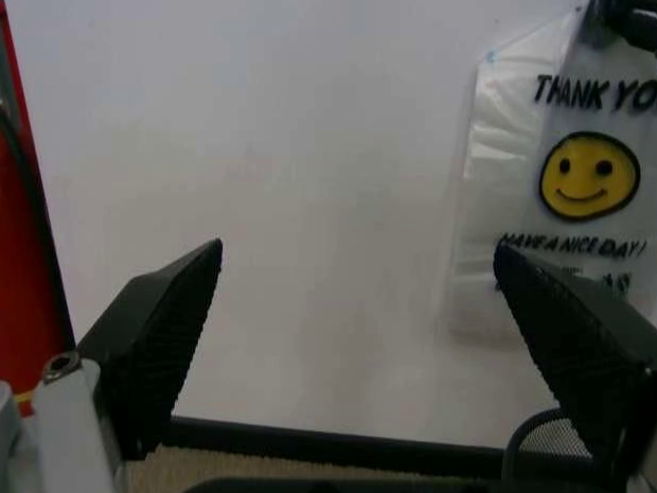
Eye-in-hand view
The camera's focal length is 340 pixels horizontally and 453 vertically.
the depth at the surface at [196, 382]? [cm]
~60.5cm
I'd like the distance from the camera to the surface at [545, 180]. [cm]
~44.6cm
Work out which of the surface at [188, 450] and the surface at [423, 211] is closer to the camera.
the surface at [423, 211]
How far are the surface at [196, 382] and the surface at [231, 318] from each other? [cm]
~12.3cm
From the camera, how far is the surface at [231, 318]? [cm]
~56.6cm
